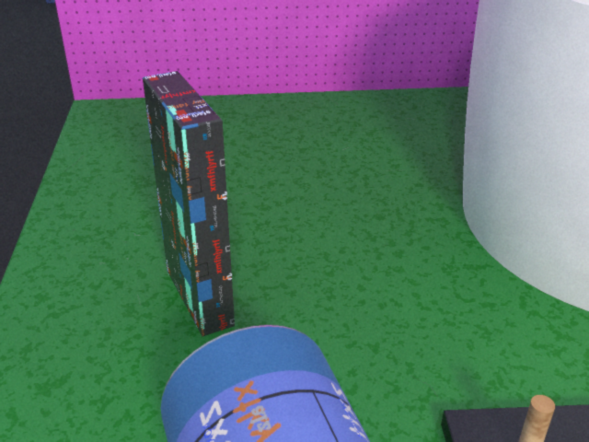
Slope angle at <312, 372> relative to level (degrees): 33
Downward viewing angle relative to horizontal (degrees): 35
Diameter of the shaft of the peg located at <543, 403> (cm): 0.9
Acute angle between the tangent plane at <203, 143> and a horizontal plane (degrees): 90
